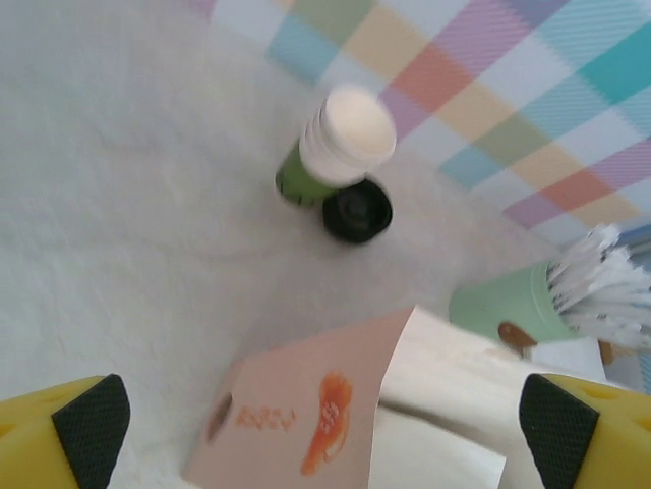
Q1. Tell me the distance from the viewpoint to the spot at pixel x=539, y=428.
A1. 8.7 centimeters

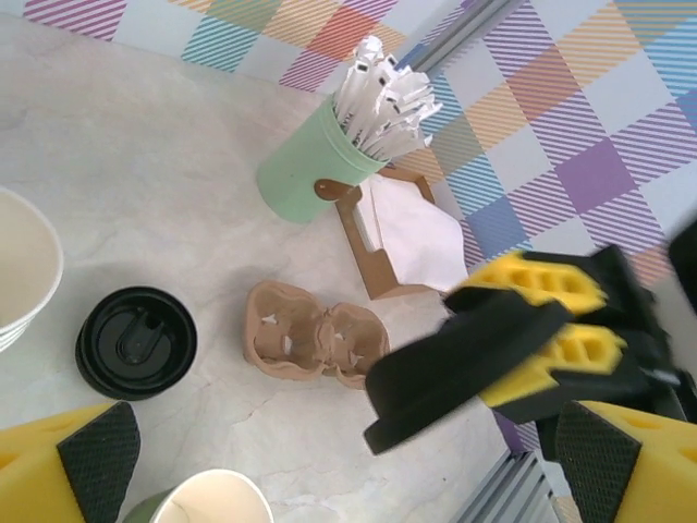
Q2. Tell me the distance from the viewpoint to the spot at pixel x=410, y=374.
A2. 12.8 centimeters

